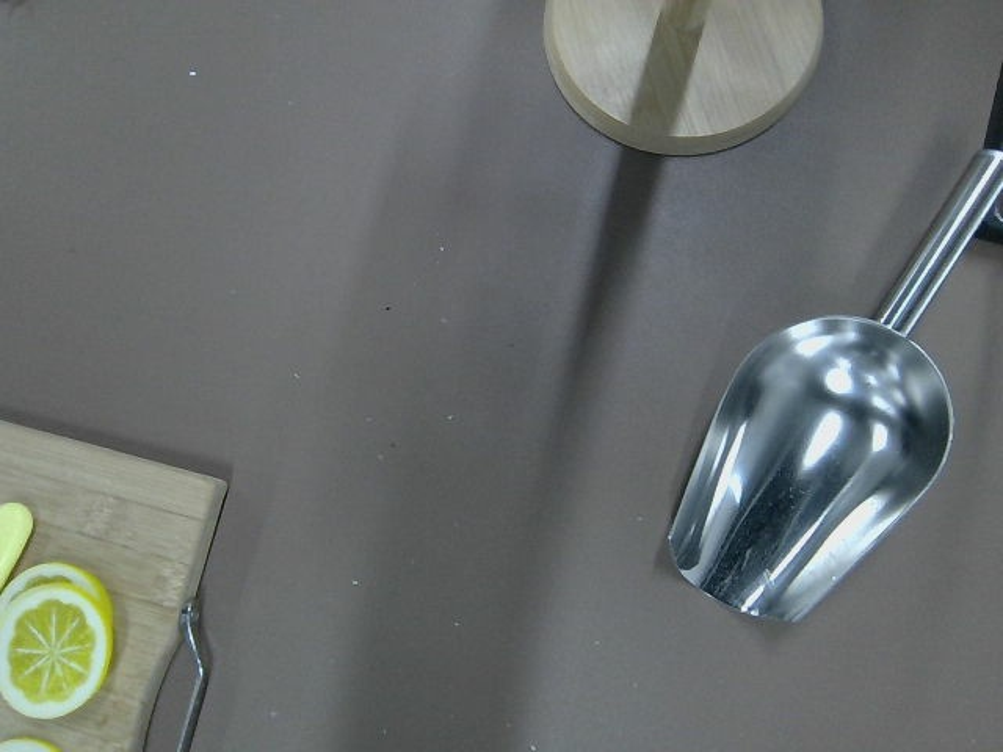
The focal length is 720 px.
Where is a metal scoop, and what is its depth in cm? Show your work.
Pixel: (826, 439)
Opposite edges: (801, 322), (942, 463)
Span in the image = √((942 - 801)² + (463 - 322)²) = 199 px
Real span ≈ 8.7 cm
Distance = focal length × real span / span in the image = 720 × 8.7 / 199 = 31.5 cm
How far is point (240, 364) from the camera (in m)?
0.390
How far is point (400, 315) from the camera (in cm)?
38.9
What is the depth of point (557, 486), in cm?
37.0
